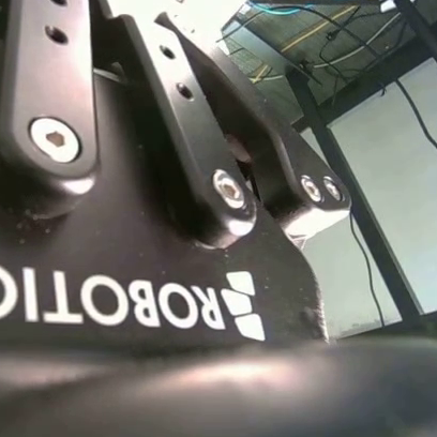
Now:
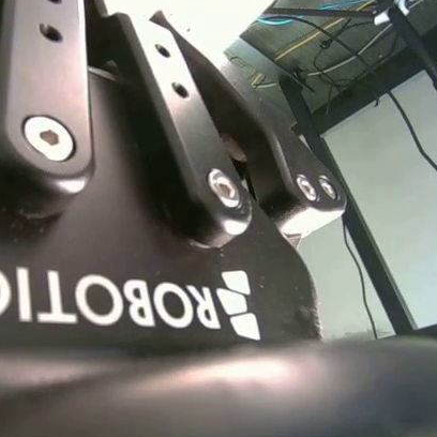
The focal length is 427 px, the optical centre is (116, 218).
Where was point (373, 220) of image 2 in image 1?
[380, 210]
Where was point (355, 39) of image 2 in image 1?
[361, 30]
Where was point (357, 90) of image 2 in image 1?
[364, 81]
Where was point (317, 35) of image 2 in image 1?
[324, 26]
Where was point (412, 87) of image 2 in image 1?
[420, 74]
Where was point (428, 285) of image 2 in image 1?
[436, 274]
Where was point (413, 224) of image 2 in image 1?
[421, 213]
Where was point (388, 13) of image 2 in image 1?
[394, 0]
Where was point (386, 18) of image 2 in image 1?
[392, 5]
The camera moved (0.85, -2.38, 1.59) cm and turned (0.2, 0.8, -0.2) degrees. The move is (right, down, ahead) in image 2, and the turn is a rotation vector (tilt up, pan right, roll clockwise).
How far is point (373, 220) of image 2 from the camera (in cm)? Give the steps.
Same point in image 1: (380, 210)
Lens distortion: small
Corrected for the turn = (380, 210) rotated by (-0.2, -0.8, 0.2) degrees = (372, 212)
Shift in y = 212 - 220 = -8 px, too small to triangulate
Estimated depth: about 128.1 cm
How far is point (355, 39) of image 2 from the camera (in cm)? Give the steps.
Same point in image 1: (361, 30)
Lens distortion: too large to triangulate
Estimated depth: about 118.6 cm
